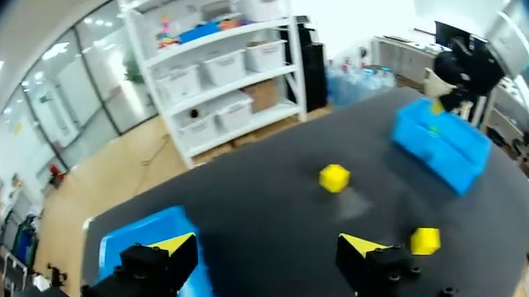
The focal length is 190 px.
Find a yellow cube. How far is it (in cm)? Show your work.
Pixel: (334, 179)
Edges: (325, 189), (342, 166)
Span in pixels = √((342 - 325)² + (189 - 166)²) = 29 px
True span ≈ 4.7 cm
Depth = focal length · true span / span in pixels = 190 · 4.7 / 29 = 30.8 cm
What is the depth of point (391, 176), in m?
0.314
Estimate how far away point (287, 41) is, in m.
1.431
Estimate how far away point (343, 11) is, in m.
1.607
